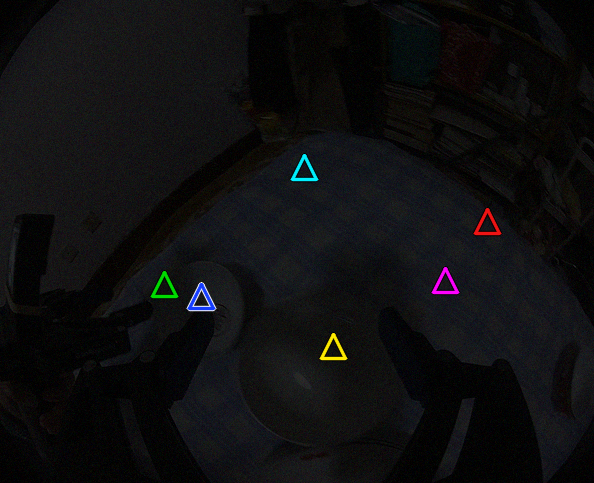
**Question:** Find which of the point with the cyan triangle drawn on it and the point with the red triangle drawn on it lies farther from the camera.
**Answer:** My answer is the point with the cyan triangle drawn on it.

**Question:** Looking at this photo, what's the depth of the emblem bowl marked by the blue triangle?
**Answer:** The camera is 25.9 centimetres from the emblem bowl marked by the blue triangle.

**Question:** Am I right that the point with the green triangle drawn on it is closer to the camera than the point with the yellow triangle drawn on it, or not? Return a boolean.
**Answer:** False

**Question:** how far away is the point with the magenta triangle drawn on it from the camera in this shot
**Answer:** Roughly 22.9 centimetres from the viewpoint.

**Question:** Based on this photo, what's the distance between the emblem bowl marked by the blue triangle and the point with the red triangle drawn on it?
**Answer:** It's about 41.6 centimetres.

